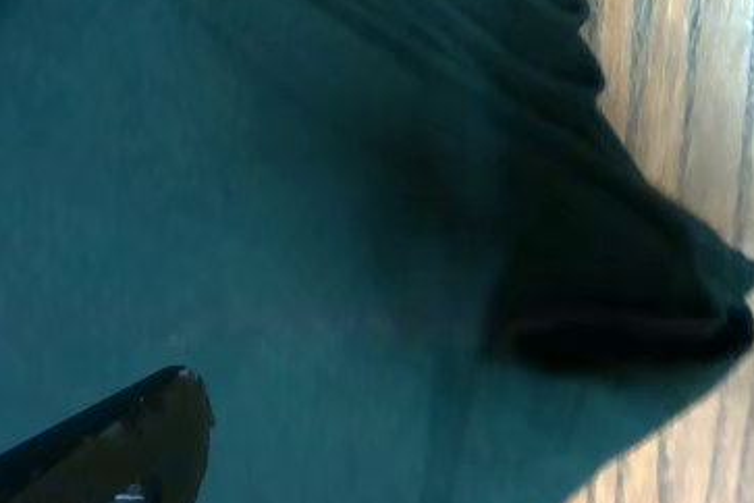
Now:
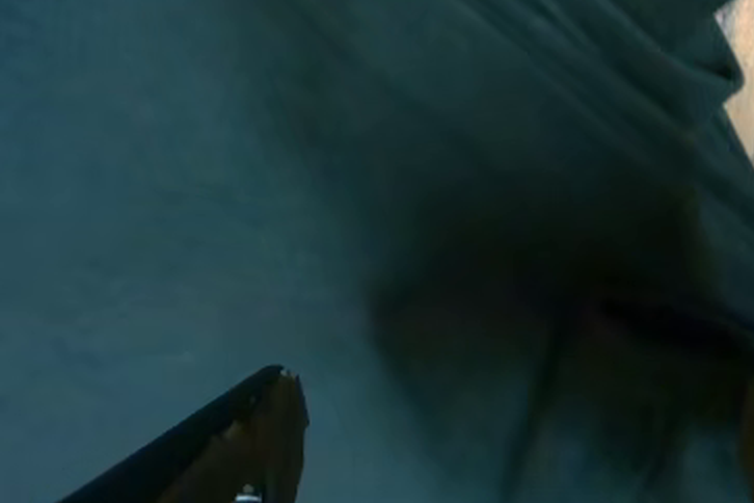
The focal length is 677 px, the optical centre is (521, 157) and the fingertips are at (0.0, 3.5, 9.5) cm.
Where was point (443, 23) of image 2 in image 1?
[359, 61]
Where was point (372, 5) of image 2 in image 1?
[301, 48]
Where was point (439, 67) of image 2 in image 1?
[360, 93]
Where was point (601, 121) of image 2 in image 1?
[494, 124]
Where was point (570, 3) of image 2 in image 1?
[456, 36]
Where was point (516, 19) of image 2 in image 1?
[415, 52]
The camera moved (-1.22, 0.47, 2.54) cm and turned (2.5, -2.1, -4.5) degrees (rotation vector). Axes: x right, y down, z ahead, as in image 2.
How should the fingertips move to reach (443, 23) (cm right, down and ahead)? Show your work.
In image 1: (359, 61)
Lens distortion: small
Without the rotation = (359, 61) rotated by (-2.5, 2.1, 4.5) degrees = (393, 80)
Shift in y = 80 - 23 = 57 px
Pixels from centre = 80 - 157 = -77 px
Depth = (focal length · move down - pixels from centre · move ahead) / shift = (677 · 0.47 - (-77) · 2.54) / 57 = (318.19 - (-195.58)) / 57 = 513.77 / 57 = 9.0 cm
Right of the camera = (x - centre x) · depth / focal length = (443 - 521) · 9.0 / 677 = -1.0 cm
Down from the camera = (y - centre y) · depth / focal length = (23 - 157) · 9.0 / 677 = -1.8 cm
Offset = (right, down, depth) - fingertips = (-1.0, -1.8, 9.0) - (0.0, 3.5, 9.5) = (-1.0, -5.3, -0.5) cm
If I closed now, would that point be between the fingertips? no
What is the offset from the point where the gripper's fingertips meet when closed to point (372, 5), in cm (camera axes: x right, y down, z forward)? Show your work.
In image 1: (301, 48)
Lens distortion: small
Without the rotation = (301, 48) rotated by (-2.5, 2.1, 4.5) degrees = (337, 63)
Shift in y = 63 - 5 = 58 px
Pixels from centre = 63 - 157 = -94 px
Depth = (focal length · move down - pixels from centre · move ahead) / shift = (677 · 0.47 - (-94) · 2.54) / 58 = (318.19 - (-238.76)) / 58 = 556.95 / 58 = 9.6 cm
Right of the camera = (x - centre x) · depth / focal length = (372 - 521) · 9.6 / 677 = -2.1 cm
Down from the camera = (y - centre y) · depth / focal length = (5 - 157) · 9.6 / 677 = -2.2 cm
Offset = (right, down, depth) - fingertips = (-2.1, -2.2, 9.6) - (0.0, 3.5, 9.5) = (-2.1, -5.7, 0.1) cm
If I closed now, would that point be between the fingertips? no
